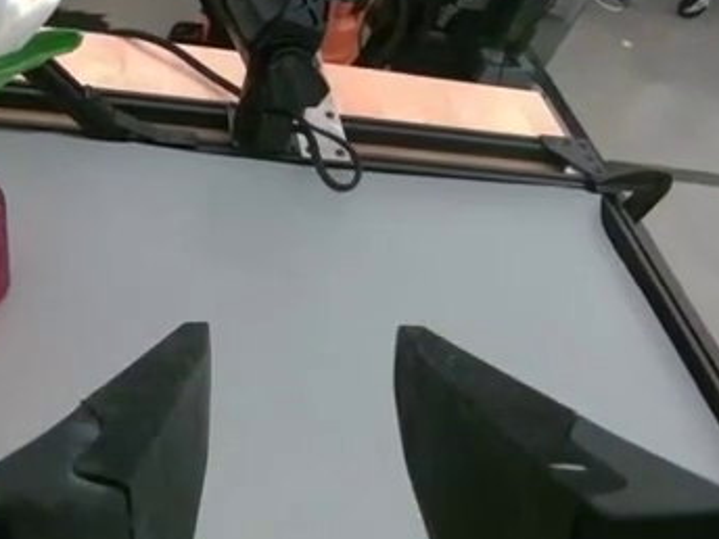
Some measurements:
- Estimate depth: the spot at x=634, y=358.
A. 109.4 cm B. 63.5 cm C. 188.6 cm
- B
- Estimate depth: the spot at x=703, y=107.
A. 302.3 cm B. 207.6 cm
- A
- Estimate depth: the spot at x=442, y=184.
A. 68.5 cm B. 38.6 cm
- A
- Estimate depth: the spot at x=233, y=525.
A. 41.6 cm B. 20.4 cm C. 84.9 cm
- A
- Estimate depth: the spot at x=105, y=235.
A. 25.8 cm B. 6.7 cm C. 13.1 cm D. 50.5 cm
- D
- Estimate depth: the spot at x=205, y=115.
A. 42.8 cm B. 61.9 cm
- B
